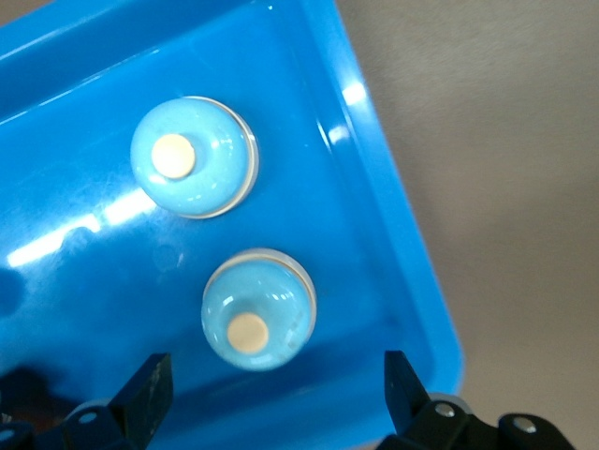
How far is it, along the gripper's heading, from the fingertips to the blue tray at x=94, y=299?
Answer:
around 58 millimetres
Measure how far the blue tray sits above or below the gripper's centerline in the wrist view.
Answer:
up by 9 millimetres
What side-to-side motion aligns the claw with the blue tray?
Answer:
left by 115 millimetres
